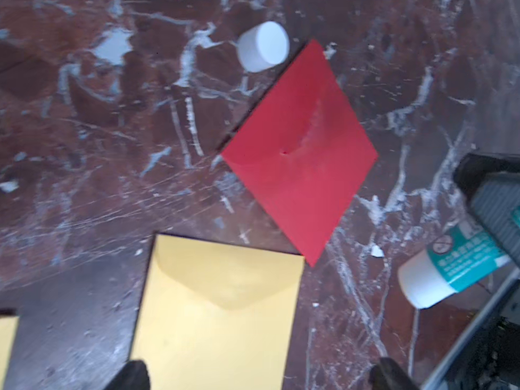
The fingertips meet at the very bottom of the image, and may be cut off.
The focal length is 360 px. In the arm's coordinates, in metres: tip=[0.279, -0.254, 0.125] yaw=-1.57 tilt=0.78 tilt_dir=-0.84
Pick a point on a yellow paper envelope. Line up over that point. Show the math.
Yellow paper envelope: at (221, 292)
Where the gripper would land: (129, 283)
Error right in the picture: about 0.054 m
Error up in the picture: about -0.013 m
Picture right, in the arm's axes = (cos(yaw), sin(yaw)) = (cos(-1.57), sin(-1.57)) = (0.001, -1.000)
Picture up, in the arm's axes = (-sin(yaw), cos(yaw)) = (1.000, 0.001)
Move = error right * picture right + error up * picture up = 0.054 * (0.001, -1.000) + (-0.013) * (1.000, 0.001) = (-0.013, -0.054) m
New position = tip + move = (0.279, -0.254) + (-0.013, -0.054) = (0.266, -0.308) m
Distance to move = sqrt((-0.013)^2 + (-0.054)^2) = 0.056 m
Lined up already (within 0.02 m)? 0.056 >= 0.02, so no
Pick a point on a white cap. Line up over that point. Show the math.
White cap: at (264, 44)
Where the gripper would land: (129, 283)
Error right in the picture: about 0.068 m
Error up in the picture: about 0.124 m
Picture right, in the arm's axes = (cos(yaw), sin(yaw)) = (cos(-1.57), sin(-1.57)) = (0.001, -1.000)
Picture up, in the arm's axes = (-sin(yaw), cos(yaw)) = (1.000, 0.001)
Move = error right * picture right + error up * picture up = 0.068 * (0.001, -1.000) + 0.124 * (1.000, 0.001) = (0.124, -0.068) m
New position = tip + move = (0.279, -0.254) + (0.124, -0.068) = (0.403, -0.322) m
Distance to move = sqrt(0.124^2 + (-0.068)^2) = 0.141 m
Lined up already (within 0.02 m)? 0.141 >= 0.02, so no
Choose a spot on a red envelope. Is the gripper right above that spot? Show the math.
Red envelope: at (299, 153)
Where the gripper would land: (129, 283)
Error right in the picture: about 0.113 m
Error up in the picture: about 0.068 m
Picture right, in the arm's axes = (cos(yaw), sin(yaw)) = (cos(-1.57), sin(-1.57)) = (0.001, -1.000)
Picture up, in the arm's axes = (-sin(yaw), cos(yaw)) = (1.000, 0.001)
Move = error right * picture right + error up * picture up = 0.113 * (0.001, -1.000) + 0.068 * (1.000, 0.001) = (0.068, -0.113) m
New position = tip + move = (0.279, -0.254) + (0.068, -0.113) = (0.347, -0.367) m
Distance to move = sqrt(0.068^2 + (-0.113)^2) = 0.132 m
Lined up (within 0.02 m)? 0.132 >= 0.02, so no
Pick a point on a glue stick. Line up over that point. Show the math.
Glue stick: at (462, 255)
Where the gripper would land: (129, 283)
Error right in the picture: about 0.107 m
Error up in the picture: about 0.019 m
Picture right, in the arm's axes = (cos(yaw), sin(yaw)) = (cos(-1.57), sin(-1.57)) = (0.001, -1.000)
Picture up, in the arm's axes = (-sin(yaw), cos(yaw)) = (1.000, 0.001)
Move = error right * picture right + error up * picture up = 0.107 * (0.001, -1.000) + 0.019 * (1.000, 0.001) = (0.019, -0.107) m
New position = tip + move = (0.279, -0.254) + (0.019, -0.107) = (0.298, -0.361) m
Distance to move = sqrt(0.019^2 + (-0.107)^2) = 0.109 m
Lined up already (within 0.02 m)? 0.109 >= 0.02, so no
